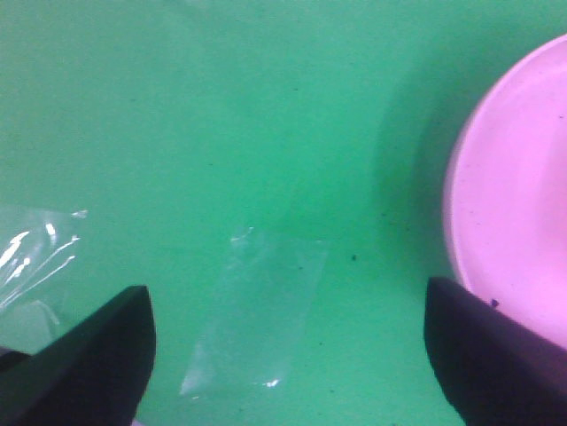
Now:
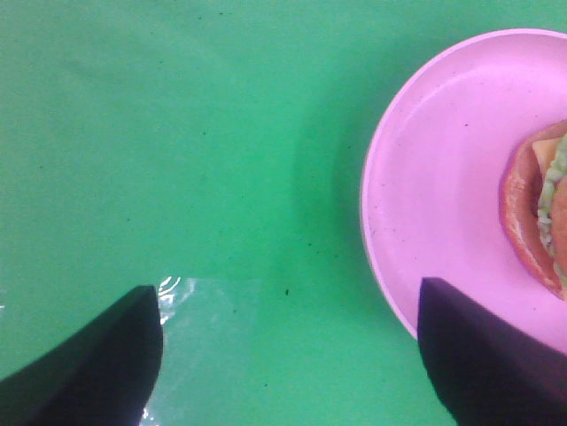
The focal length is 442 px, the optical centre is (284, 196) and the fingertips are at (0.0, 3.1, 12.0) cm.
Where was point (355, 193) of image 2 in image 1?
[437, 171]
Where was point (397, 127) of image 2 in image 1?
[493, 109]
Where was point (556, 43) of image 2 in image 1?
out of view
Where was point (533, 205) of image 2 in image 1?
out of view
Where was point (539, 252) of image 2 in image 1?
out of view
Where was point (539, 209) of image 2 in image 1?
out of view
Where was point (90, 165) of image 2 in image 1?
[182, 106]
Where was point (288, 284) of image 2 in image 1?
[356, 250]
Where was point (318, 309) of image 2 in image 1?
[382, 279]
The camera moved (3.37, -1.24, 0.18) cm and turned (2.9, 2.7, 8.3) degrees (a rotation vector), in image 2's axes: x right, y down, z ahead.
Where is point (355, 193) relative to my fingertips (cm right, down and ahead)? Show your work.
Same point in image 1: (437, 171)
Lens distortion: small
Without the rotation = (437, 171) rotated by (-2.9, -2.7, -8.3) degrees = (410, 174)
Parallax in x = 410 - 355 = 55 px
Pixels from centre = 410 - 284 = 126 px
Depth = (focal length * move right - pixels from centre * move ahead) / parallax = (442 * 3.37 - 126 * 0.18) / 55 = (1489.54 - 22.68) / 55 = 1466.86 / 55 = 26.7 cm
Right of the camera = (x - centre x) * depth / focal length = (355 - 284) * 26.7 / 442 = 4.3 cm
Down from the camera = (y - centre y) * depth / focal length = (193 - 196) * 26.7 / 442 = -0.2 cm
Offset = (right, down, depth) - fingertips = (4.3, -0.2, 26.7) - (0.0, 3.1, 12.0) = (4.3, -3.3, 14.7) cm
Is that point where the fingertips would close? no
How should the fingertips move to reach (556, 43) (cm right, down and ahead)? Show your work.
Same point in image 1: out of view, so can't triangulate
Depth: about 27.8 cm
Right of the camera: about 17.0 cm
Down from the camera: about -9.5 cm
Offset = (right, down, depth) - fingertips = (17.0, -9.5, 27.8) - (0.0, 3.1, 12.0) = (17.0, -12.6, 15.8) cm
Is that point where the fingertips would close? no
